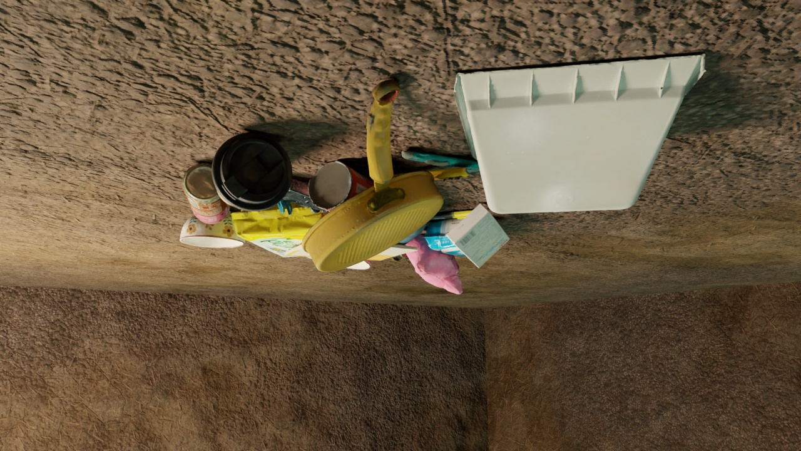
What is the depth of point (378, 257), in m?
1.06
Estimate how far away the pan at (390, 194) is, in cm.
69.0
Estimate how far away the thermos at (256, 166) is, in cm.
71.7
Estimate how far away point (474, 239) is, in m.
1.05
